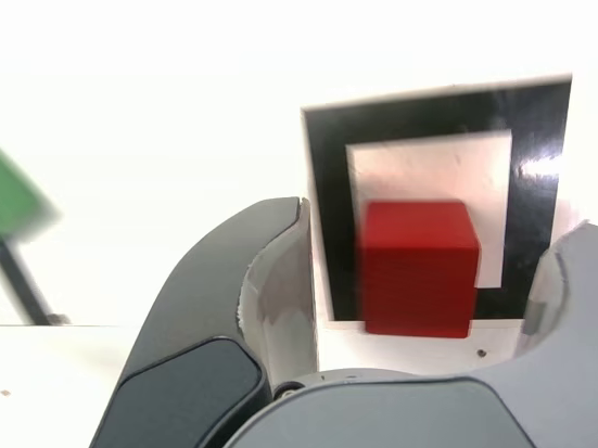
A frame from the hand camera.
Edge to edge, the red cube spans 0.040 m.
